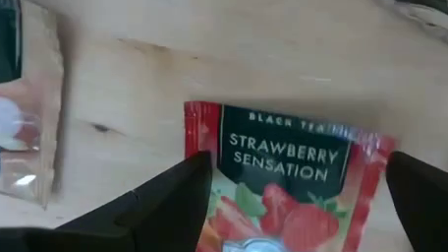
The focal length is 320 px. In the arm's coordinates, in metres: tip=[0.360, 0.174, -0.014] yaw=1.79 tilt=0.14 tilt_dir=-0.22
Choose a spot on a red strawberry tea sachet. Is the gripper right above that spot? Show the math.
Red strawberry tea sachet: at (300, 165)
Where the gripper would land: (300, 162)
Error right in the image ≈ 0.000 m
Error up in the image ≈ 0.006 m
Image right, in the arm's axes = (cos(yaw), sin(yaw)) = (cos(1.79), sin(1.79)) = (-0.217, 0.976)
Image up, in the arm's axes = (-sin(yaw), cos(yaw)) = (-0.976, -0.217)
Move = error right · image right + error up · image up = 0.000 · (-0.217, 0.976) + 0.006 · (-0.976, -0.217) = (-0.006, -0.001) m
Target = tip + move = (0.360, 0.174) + (-0.006, -0.001) = (0.354, 0.173) m
Distance to move = √((-0.006)² + (-0.001)²) = 0.006 m
Lined up (within 0.02 m)? 0.006 < 0.02, so yes
